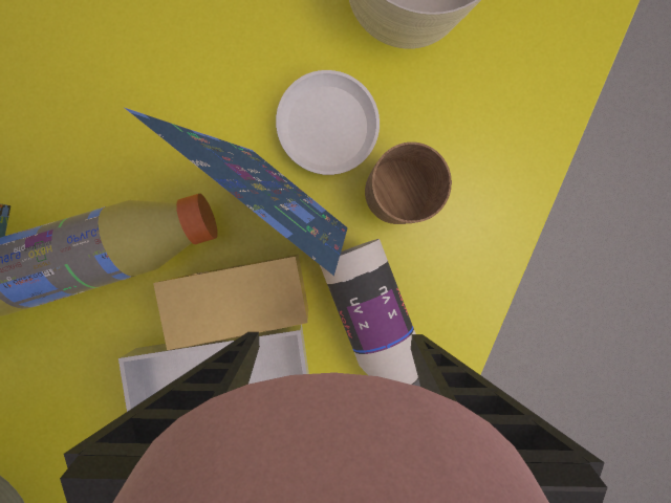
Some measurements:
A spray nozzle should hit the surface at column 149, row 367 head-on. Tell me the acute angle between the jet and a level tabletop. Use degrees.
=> 90
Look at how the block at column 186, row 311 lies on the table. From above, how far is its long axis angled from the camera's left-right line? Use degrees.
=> 11
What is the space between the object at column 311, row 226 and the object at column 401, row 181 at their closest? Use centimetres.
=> 2
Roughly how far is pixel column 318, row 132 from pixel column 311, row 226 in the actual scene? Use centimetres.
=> 11
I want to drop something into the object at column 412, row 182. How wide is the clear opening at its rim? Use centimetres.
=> 5
